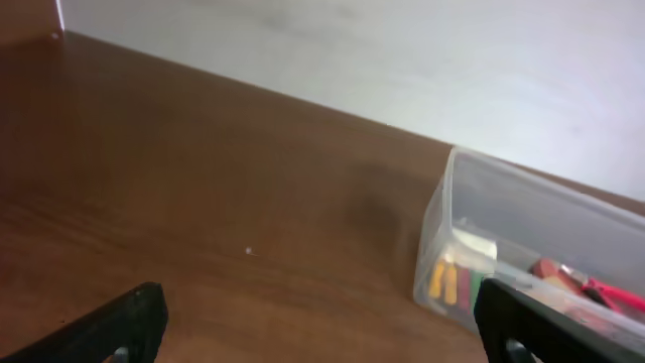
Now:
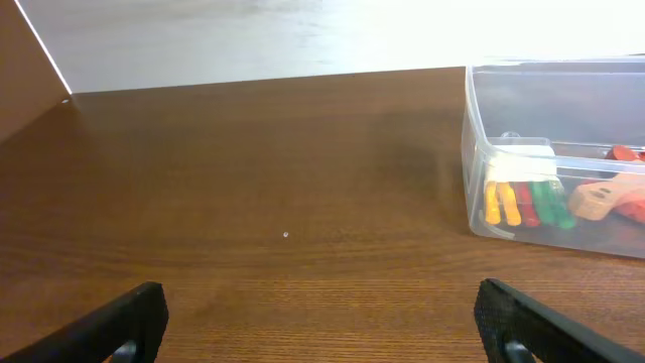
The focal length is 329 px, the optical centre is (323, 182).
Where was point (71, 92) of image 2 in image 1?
[63, 27]
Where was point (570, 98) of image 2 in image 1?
[521, 207]
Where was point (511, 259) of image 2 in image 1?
[438, 333]
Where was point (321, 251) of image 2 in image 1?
[278, 278]
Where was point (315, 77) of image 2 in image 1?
[313, 105]
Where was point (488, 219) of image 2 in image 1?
[430, 292]
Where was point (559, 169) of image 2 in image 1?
[497, 271]
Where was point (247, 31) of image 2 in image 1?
[265, 42]
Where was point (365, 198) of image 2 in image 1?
[329, 238]
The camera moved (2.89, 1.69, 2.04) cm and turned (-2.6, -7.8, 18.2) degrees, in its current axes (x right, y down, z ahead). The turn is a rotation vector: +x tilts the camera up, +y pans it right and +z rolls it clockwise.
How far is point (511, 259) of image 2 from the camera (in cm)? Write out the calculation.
Match in image 1: (438, 333)
Lens distortion: small
Without the rotation = (438, 333) rotated by (2.6, 7.8, -18.2) degrees = (530, 273)
Disparity in x = 530 − 511 = 19 px
Pixels from centre = 530 − 323 = 207 px
Depth = (focal length × move right − pixels from centre × move ahead) / disparity = (329 × 2.89 − 207 × 2.04) / 19 = (950.81 − 422.28) / 19 = 528.53 / 19 = 27.8 cm
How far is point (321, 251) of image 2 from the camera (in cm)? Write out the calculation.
Match in image 1: (278, 278)
Lens distortion: small
Without the rotation = (278, 278) rotated by (2.6, 7.8, -18.2) degrees = (352, 264)
Disparity in x = 352 − 321 = 31 px
Pixels from centre = 352 − 323 = 29 px
Depth = (focal length × move right − pixels from centre × move ahead) / disparity = (329 × 2.89 − 29 × 2.04) / 31 = (950.81 − 59.16) / 31 = 891.65 / 31 = 28.8 cm
